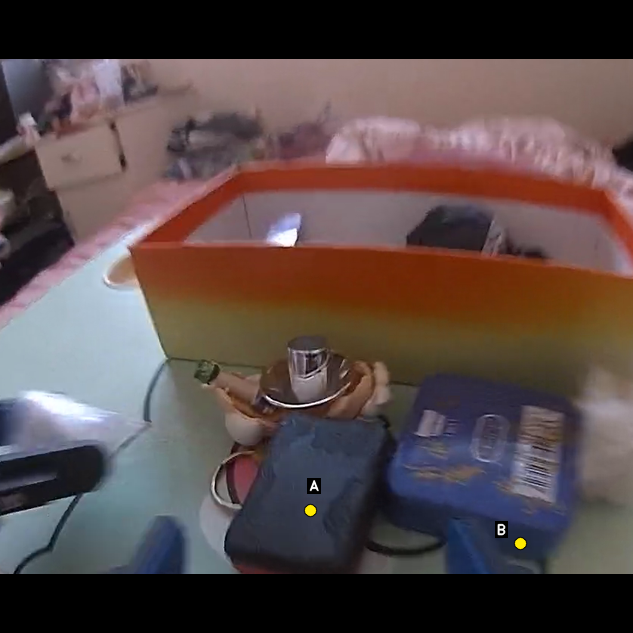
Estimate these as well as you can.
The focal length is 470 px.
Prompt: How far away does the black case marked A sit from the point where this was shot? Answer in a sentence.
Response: The black case marked A appears at a camera distance of 125 millimetres.

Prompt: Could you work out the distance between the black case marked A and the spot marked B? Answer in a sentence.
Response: The actual distance between the black case marked A and the spot marked B is close to 68 millimetres.

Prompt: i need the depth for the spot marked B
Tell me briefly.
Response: The depth of the spot marked B is 124 millimetres.

